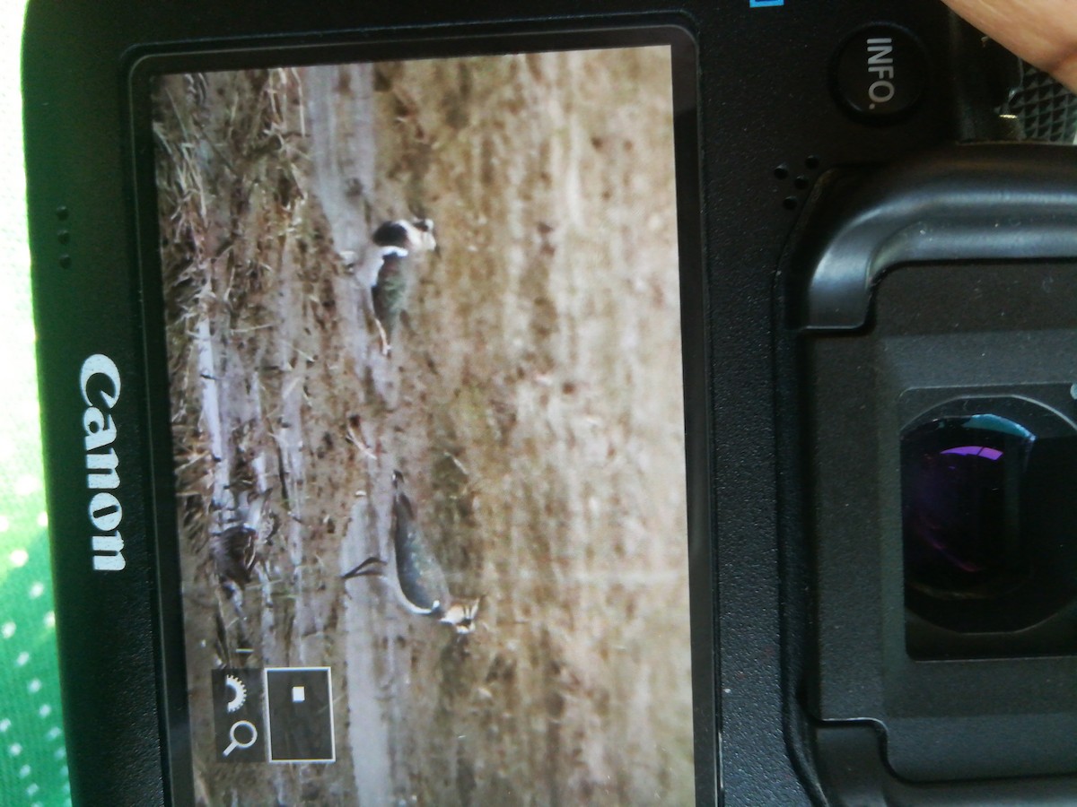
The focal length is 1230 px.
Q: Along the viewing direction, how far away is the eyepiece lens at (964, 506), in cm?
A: 10.5 cm
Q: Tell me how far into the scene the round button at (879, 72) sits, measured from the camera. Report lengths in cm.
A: 10.3 cm
